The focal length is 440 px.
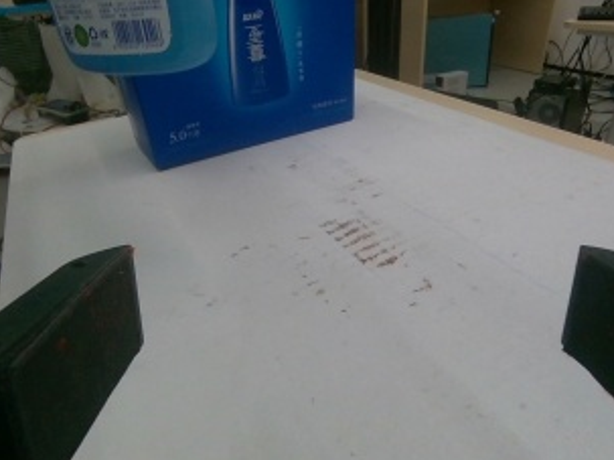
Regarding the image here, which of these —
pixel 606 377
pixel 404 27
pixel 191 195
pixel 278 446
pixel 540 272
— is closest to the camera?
pixel 606 377

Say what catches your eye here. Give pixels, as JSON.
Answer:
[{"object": "bottle", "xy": [132, 25]}]

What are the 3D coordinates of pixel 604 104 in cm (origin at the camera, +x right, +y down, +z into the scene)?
(152.9, -64.5, 224.4)

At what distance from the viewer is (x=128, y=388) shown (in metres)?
0.261

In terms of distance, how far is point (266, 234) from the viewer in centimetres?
39.0

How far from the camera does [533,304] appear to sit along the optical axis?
28.6 centimetres

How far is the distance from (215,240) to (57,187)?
0.843 feet

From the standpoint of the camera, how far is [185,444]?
0.744 ft

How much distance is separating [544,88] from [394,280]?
1735mm

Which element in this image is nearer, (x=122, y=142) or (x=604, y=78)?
(x=122, y=142)

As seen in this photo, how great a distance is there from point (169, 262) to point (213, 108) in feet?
0.738

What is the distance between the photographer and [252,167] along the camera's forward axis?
0.508 m

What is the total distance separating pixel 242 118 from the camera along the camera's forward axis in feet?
1.763

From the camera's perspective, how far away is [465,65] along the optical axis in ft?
9.050

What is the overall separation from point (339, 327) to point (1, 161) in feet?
9.324

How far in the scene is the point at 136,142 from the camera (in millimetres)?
618

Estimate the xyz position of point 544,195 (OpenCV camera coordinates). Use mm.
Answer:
(215, -31, 397)

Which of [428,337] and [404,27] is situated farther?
[404,27]
